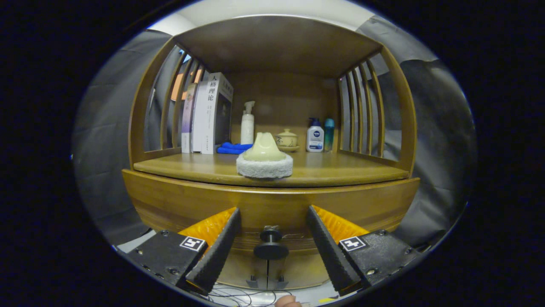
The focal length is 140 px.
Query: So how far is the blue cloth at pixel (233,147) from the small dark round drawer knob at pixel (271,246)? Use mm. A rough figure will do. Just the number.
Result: 302
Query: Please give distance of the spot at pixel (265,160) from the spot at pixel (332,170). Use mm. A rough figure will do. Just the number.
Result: 106
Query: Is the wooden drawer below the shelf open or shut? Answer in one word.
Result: Shut
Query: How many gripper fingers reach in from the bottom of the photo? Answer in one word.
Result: Two
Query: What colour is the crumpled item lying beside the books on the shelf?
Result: The crumpled item is bright blue.
